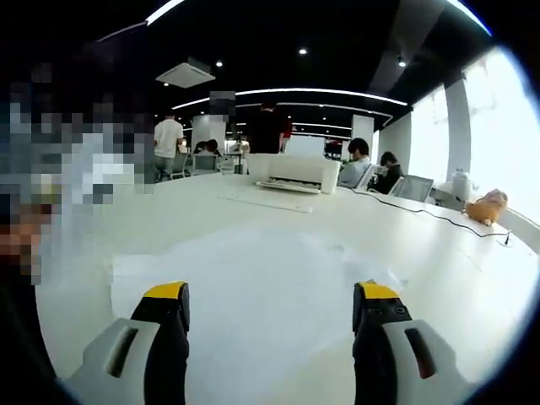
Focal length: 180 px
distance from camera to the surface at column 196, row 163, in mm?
Looks like 2991 mm.

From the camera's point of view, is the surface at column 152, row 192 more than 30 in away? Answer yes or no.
No.

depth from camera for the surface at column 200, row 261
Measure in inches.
Its depth is about 8.7 in.

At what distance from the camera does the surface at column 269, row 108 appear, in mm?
Close to 2047 mm.

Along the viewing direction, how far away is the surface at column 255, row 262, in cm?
23.4 cm, roughly.

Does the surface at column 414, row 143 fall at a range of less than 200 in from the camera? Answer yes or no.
Yes.

